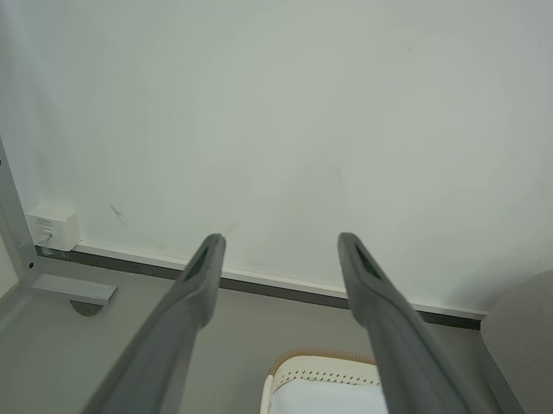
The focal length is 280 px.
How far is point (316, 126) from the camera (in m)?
0.524
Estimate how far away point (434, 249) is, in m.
0.657
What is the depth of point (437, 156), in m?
0.542
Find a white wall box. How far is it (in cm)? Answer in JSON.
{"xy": [54, 227], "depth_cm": 61.7}
